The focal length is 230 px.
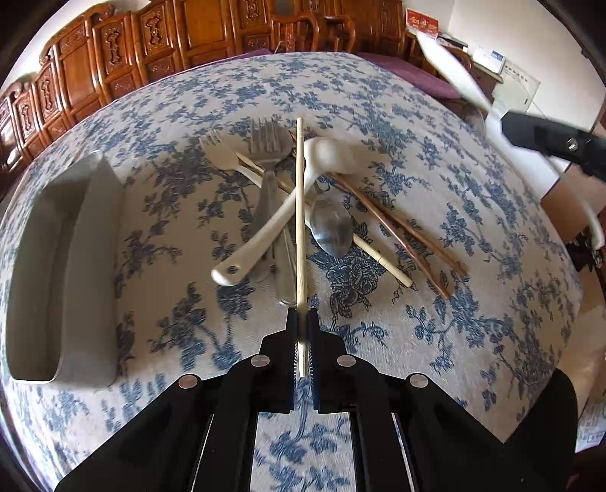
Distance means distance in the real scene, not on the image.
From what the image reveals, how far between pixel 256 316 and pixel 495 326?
0.185 metres

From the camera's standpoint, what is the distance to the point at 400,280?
5.83 inches

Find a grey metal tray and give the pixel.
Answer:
[68,265]

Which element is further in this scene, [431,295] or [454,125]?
[454,125]

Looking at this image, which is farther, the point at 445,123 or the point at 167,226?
the point at 445,123

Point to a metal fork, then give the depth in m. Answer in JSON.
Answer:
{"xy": [267, 151], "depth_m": 0.199}

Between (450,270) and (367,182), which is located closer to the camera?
(450,270)

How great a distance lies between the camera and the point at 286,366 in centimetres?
7.8

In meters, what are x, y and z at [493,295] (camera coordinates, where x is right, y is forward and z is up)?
(0.161, 0.146, -0.031)

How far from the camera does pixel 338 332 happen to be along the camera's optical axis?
0.133m

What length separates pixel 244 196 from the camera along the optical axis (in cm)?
18.1

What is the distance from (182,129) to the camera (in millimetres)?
237

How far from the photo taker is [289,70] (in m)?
0.350

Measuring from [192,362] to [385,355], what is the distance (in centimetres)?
11.7

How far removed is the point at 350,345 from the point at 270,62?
570 mm

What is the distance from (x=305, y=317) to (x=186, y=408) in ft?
0.245

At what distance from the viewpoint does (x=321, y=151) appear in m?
0.170

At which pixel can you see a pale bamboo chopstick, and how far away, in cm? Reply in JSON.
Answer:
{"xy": [300, 212], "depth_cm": 14.7}

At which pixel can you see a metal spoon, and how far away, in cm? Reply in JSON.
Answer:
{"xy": [331, 227], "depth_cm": 15.6}

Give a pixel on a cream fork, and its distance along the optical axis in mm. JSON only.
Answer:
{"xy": [222, 150], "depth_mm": 211}

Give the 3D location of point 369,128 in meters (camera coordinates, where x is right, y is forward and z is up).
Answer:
(0.081, 0.242, 0.157)

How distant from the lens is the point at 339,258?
0.516 feet
